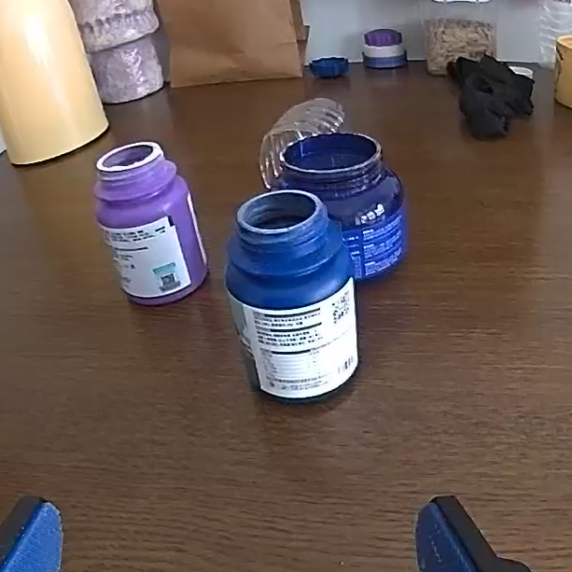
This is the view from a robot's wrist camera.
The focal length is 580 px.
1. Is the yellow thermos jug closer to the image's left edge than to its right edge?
yes
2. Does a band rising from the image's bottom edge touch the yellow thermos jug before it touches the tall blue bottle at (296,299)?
no
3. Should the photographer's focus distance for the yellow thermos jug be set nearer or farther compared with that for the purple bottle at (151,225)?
farther
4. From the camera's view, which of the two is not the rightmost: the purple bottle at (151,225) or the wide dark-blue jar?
the purple bottle
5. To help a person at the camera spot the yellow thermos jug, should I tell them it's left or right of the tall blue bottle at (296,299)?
left
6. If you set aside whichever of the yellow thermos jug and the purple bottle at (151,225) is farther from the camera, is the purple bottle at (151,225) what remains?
yes
